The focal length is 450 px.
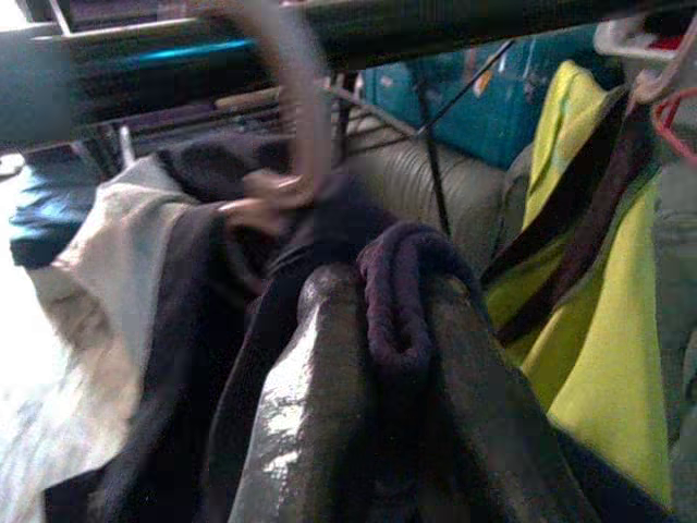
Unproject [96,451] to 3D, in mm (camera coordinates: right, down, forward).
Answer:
(-501, 375, 860)

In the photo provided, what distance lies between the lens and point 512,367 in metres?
0.063

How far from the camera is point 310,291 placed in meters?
0.076

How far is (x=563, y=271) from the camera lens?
278 mm

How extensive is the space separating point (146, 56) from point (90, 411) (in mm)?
1034

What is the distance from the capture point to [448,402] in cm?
5.7

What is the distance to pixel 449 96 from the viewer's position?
3.000 ft

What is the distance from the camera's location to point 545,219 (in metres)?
0.296

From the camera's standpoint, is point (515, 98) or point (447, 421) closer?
point (447, 421)

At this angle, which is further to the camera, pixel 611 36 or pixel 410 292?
pixel 611 36

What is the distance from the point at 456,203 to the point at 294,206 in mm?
795

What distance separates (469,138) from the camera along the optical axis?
902mm

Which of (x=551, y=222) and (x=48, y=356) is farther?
(x=48, y=356)

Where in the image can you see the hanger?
(309, 122)

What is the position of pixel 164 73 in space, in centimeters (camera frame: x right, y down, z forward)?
(-4.8, -4.7, 11.2)

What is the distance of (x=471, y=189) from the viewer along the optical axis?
86.6cm

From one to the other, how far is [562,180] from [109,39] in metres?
0.264
